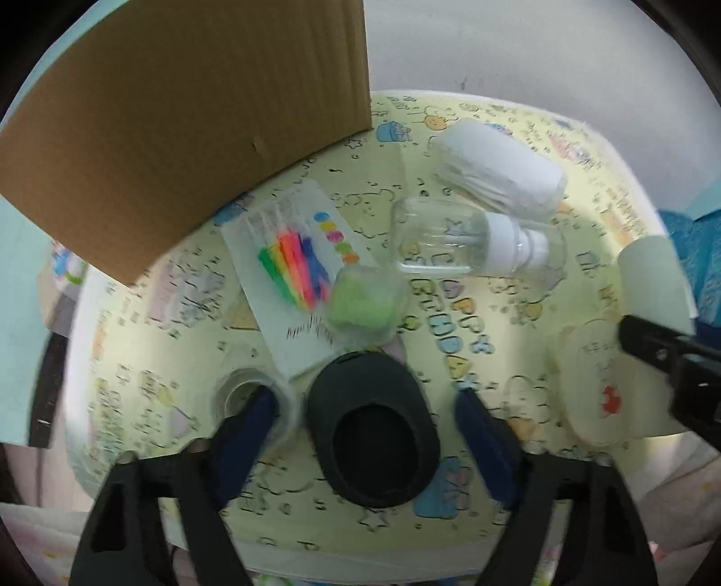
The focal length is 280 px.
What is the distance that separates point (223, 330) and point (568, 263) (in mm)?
211

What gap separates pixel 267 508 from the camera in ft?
0.333

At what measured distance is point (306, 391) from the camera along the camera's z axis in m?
0.123

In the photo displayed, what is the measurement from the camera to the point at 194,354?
0.444 ft

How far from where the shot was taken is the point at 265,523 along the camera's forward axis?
0.098 meters

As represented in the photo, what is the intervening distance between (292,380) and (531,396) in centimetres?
11.9

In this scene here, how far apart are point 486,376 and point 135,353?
0.220 meters

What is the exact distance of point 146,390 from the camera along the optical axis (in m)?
0.130

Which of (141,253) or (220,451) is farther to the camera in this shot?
(141,253)

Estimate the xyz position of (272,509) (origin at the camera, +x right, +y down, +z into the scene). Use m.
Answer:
(-0.045, 0.104, 0.101)

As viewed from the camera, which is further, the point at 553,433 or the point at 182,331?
the point at 182,331

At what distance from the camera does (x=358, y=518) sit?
9.7cm

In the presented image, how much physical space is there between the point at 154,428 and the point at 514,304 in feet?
0.736

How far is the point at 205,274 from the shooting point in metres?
0.156

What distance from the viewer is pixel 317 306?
0.140 metres

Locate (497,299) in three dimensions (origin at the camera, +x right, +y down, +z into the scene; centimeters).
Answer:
(7.2, 0.0, 13.6)

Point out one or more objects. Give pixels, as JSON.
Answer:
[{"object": "white cap", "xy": [499, 244]}, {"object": "black oval ring", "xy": [374, 428]}, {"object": "round cream lid", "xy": [595, 383]}, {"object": "clear tape roll", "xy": [244, 397]}, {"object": "cardboard box", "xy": [180, 113]}]

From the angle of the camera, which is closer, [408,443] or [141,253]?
[408,443]
